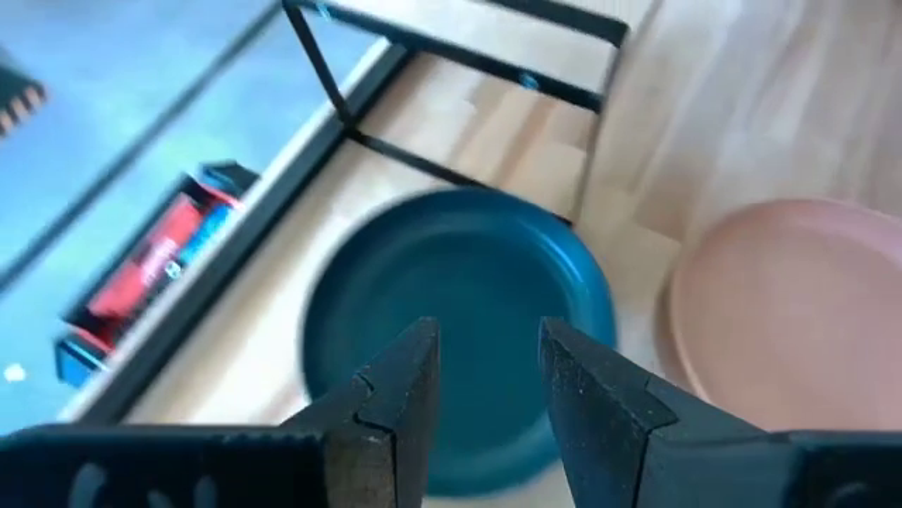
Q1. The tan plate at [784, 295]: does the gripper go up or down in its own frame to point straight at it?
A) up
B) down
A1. B

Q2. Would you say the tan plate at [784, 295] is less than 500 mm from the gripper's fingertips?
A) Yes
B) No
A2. A

